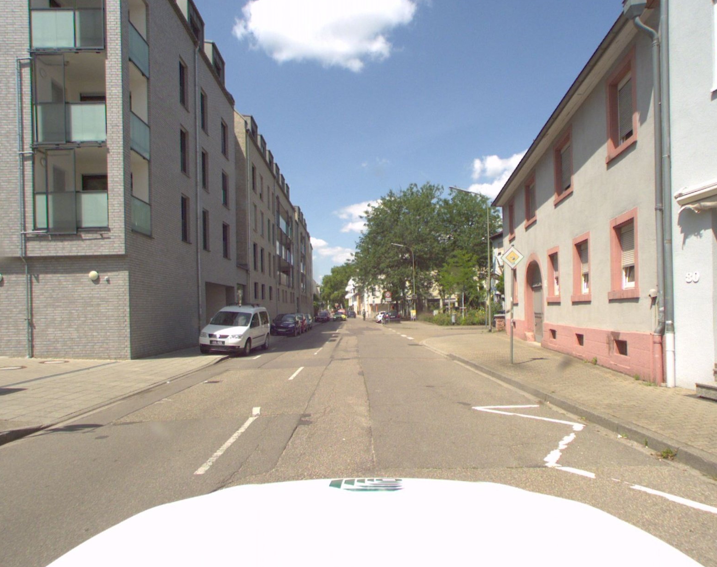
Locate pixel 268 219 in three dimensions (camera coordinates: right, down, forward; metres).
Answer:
(-7.79, -5.41, 39.00)

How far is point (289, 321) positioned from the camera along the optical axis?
29.4m

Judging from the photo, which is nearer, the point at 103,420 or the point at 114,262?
the point at 103,420

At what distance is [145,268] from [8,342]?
456cm

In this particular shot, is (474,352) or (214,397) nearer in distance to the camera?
(214,397)

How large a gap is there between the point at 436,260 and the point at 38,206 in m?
44.8

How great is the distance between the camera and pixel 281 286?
44881 millimetres

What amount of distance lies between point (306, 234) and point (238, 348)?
55.1 m

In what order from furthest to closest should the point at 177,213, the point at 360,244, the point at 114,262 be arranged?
the point at 360,244 → the point at 177,213 → the point at 114,262

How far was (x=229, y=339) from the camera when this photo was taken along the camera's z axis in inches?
619

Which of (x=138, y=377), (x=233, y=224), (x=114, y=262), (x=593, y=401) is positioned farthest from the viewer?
(x=233, y=224)

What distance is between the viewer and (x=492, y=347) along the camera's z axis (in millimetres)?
16453

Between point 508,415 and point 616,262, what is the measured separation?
210 inches

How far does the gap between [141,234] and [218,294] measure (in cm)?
1188

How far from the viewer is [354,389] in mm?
8446

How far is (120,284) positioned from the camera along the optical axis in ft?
46.3

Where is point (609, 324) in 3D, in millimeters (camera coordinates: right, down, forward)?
(5580, 909, 9891)

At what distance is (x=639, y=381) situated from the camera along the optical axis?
26.4 ft

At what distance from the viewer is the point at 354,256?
6504 cm

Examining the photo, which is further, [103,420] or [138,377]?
[138,377]

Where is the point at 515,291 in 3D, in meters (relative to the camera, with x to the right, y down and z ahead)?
(7.44, 0.41, 21.25)

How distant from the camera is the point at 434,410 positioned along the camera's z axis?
6.70 m

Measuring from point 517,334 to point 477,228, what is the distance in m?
35.0
